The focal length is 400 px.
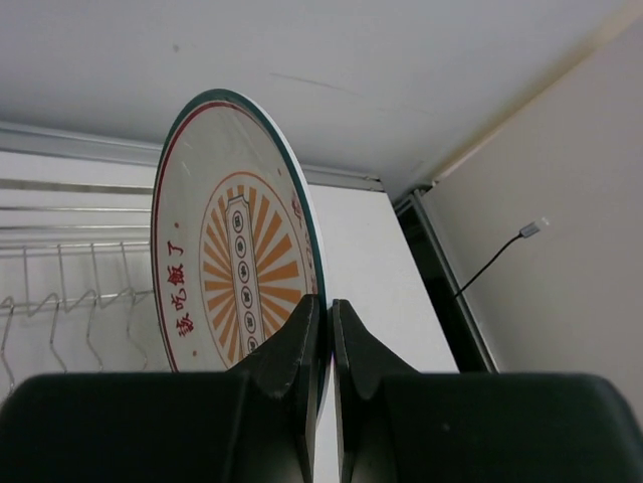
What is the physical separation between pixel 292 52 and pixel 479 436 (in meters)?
0.582

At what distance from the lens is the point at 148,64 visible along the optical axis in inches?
19.01

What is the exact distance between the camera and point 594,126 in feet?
2.296

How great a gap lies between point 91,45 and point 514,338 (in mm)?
868

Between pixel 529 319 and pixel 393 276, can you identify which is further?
pixel 529 319

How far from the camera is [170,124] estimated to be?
1.881 ft

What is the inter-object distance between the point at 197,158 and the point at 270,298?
10.0 cm

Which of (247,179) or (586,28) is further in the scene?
(586,28)

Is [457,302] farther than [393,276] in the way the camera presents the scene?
Yes

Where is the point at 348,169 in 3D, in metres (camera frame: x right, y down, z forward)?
(0.041, -0.162, 0.837)

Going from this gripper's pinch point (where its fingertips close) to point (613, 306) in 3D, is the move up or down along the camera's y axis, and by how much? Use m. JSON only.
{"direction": "down", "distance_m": 0.083}

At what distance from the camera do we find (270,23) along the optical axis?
1.605 ft

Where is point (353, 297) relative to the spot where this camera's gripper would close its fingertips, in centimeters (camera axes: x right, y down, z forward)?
(4.2, 6.0, 48.5)

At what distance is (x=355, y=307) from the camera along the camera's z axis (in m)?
0.626

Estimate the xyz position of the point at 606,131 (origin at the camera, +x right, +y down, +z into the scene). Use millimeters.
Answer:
(487, -202, 686)

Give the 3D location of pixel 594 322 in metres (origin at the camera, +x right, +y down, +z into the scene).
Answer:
(0.480, 0.137, 0.706)

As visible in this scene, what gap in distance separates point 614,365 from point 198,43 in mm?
828

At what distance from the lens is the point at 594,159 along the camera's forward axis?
0.701 metres

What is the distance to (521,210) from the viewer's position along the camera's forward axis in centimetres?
80.7

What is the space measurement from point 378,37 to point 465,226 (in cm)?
49.6

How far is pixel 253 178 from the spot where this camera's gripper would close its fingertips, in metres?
0.081

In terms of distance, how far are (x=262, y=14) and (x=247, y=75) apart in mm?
90

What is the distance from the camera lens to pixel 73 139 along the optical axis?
1.684ft

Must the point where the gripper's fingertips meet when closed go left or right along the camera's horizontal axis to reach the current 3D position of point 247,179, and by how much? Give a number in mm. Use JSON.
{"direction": "left", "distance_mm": 39}

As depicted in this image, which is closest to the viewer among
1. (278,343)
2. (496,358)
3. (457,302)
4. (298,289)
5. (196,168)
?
(278,343)

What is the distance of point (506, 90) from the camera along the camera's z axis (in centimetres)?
76.2

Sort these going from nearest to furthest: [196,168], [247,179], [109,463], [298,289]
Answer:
[109,463]
[298,289]
[247,179]
[196,168]
